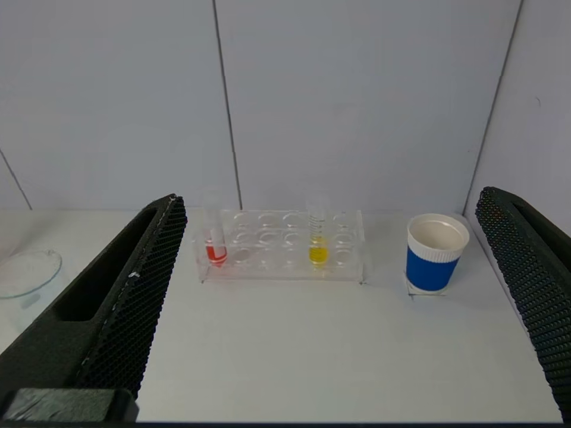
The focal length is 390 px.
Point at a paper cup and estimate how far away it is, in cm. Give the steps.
Pixel: (437, 232)
Edge pixels: (435, 293), (439, 214)
Size in the image = √((439 − 435)² + (293 − 214)²) = 79 px
Real size ≈ 10.6 cm
Depth = focal length × real size ÷ size in the image = 390 × 10.6 ÷ 79 = 52.3 cm
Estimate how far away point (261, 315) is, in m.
0.51
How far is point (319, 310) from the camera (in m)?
0.51
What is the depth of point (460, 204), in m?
0.68
